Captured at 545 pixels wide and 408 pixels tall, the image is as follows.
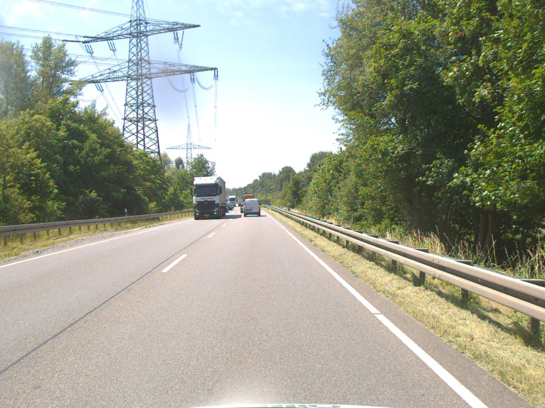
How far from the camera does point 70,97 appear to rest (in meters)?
57.8

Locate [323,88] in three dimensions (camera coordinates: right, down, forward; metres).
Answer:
(2.18, -4.74, 23.61)

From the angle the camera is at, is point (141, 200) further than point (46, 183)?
Yes

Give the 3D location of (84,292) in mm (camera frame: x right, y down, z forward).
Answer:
(-3185, 1429, 9313)

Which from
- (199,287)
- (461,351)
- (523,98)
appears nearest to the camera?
(461,351)

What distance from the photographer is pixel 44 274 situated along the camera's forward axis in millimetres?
11495

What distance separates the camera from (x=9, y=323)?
690 cm

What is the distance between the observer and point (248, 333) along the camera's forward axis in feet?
21.2

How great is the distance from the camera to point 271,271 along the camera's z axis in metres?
12.1

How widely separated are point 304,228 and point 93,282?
18.3 m

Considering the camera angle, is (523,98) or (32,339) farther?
(523,98)

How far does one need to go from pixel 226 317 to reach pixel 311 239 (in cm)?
1415

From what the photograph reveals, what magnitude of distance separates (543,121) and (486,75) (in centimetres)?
281

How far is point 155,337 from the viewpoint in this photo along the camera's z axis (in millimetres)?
6214

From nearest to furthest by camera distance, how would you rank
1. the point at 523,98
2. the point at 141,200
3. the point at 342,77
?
the point at 523,98 < the point at 342,77 < the point at 141,200

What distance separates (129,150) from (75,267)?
54.8 m

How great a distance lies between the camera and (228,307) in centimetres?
805

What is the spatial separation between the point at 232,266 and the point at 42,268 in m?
4.32

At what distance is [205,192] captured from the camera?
5483 cm

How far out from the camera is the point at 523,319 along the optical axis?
619 cm

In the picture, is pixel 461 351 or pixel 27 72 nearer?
pixel 461 351

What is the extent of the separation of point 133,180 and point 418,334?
57.5 m

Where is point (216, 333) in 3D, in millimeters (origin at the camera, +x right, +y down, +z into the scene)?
(-653, 1449, 6430)
